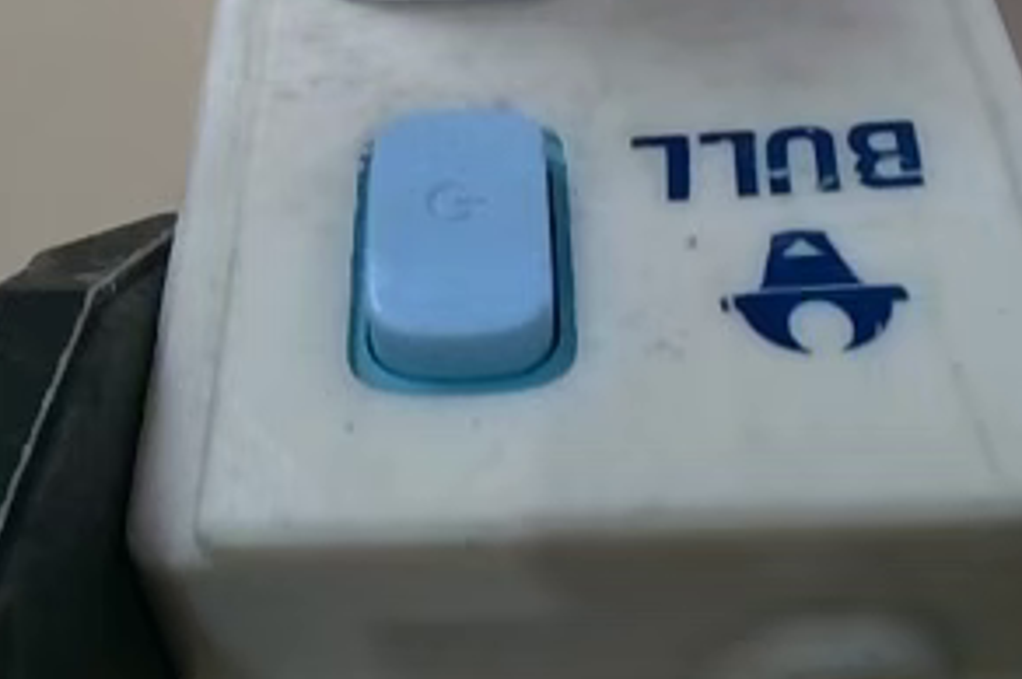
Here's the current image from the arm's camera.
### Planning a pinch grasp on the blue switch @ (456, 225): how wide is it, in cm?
Around 1.1 centimetres, I'd say.

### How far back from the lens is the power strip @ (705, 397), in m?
0.073 metres from the camera.

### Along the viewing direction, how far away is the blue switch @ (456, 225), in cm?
I'd estimate 7.8 centimetres.

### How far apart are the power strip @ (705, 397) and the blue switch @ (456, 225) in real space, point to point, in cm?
It comes to 1.7 centimetres.

